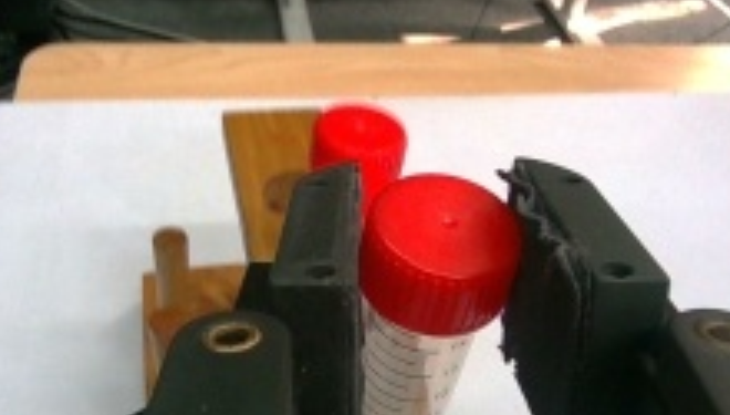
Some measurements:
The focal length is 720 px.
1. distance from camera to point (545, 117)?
It's about 41.7 centimeters away.
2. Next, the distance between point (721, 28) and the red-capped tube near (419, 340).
Close to 224.3 centimeters.
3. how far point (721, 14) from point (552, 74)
Looks like 189.8 centimeters.
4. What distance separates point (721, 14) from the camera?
That's 209.0 centimeters.
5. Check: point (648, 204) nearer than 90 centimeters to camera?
Yep.
